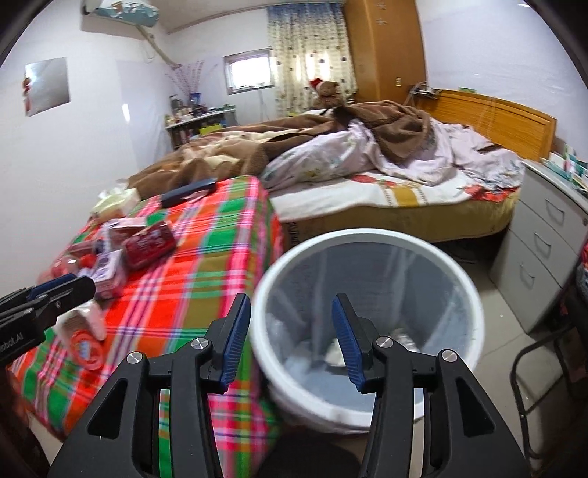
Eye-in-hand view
Which is at less depth: the spot at (386,289) or the spot at (440,263)? Answer in a sentence.
The spot at (440,263) is the nearer one.
please estimate depth for the spot at (311,365)
A rough figure will do. Answer in a sentence.
That's 11 in.
What's the z-distance of the spot at (212,348) from the camera? A rough figure will do. Tell me briefly.
Somewhere near 3 in.
The spot at (121,257) or the spot at (431,89): which one is farther away from the camera? Answer in a sentence.
I'd go with the spot at (431,89).
Give me the depth of the spot at (308,192). A rough figure will do. Tell me briefly.
About 27 in from the camera.
In the actual world, the spot at (212,348) is how far from the spot at (386,289)? A rough figure will do. Tell me briefly.
Approximately 11 in.
How far is the spot at (311,365) located from the spot at (121,257)? A rough figure will do. Tell me briefly.
Around 12 in, point to point.
